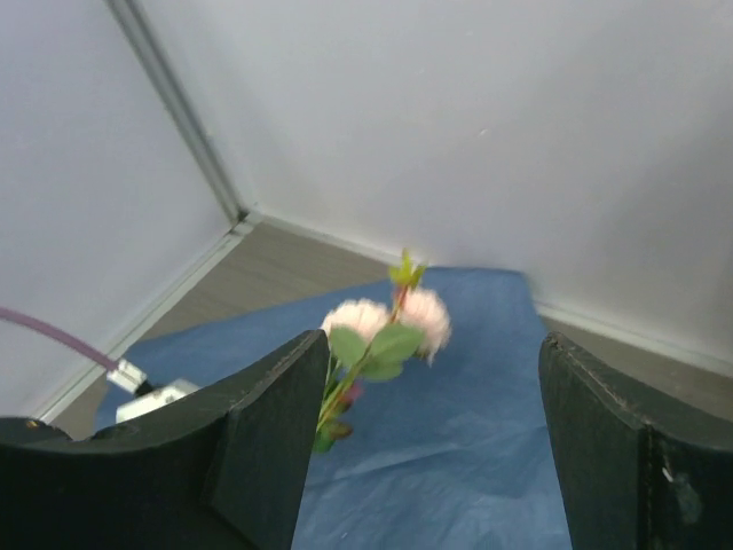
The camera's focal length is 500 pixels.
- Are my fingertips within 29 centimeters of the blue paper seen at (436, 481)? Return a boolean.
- false
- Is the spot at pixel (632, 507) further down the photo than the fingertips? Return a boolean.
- true
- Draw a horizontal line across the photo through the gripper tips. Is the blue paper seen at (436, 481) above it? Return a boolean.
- false
